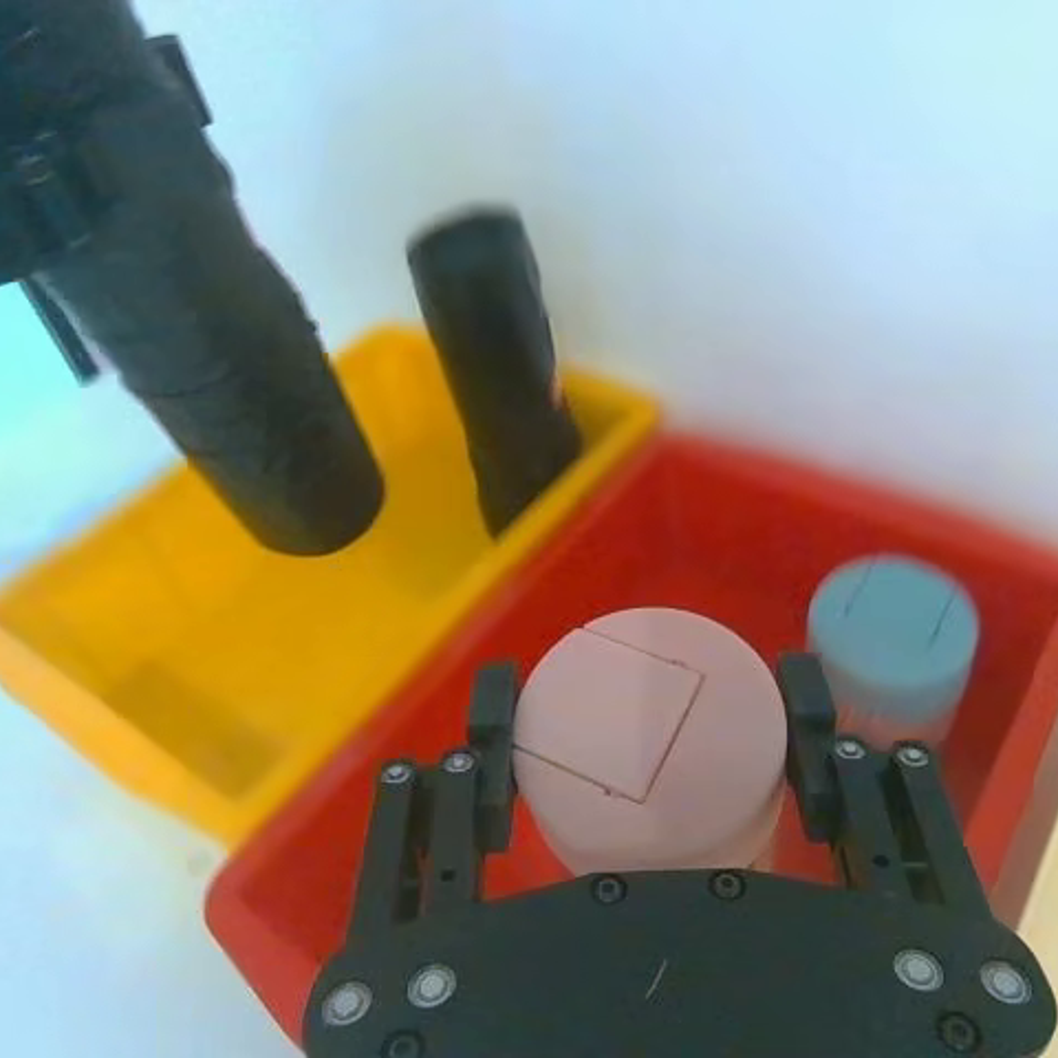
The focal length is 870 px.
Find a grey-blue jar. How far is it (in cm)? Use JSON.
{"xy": [893, 627], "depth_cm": 25.9}
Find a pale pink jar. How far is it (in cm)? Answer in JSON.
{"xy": [642, 739], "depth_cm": 14.2}
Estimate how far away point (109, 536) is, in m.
0.365
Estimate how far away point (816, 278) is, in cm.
30.6
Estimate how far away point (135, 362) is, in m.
0.188
